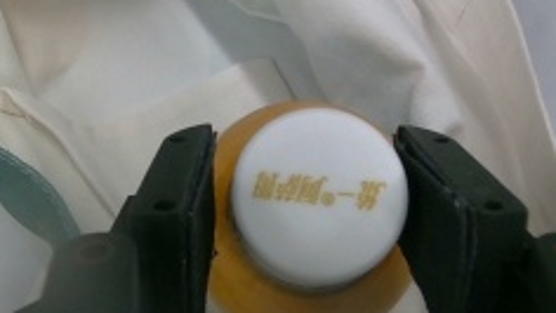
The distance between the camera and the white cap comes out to 88 mm.
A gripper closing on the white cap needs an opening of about 30 mm.
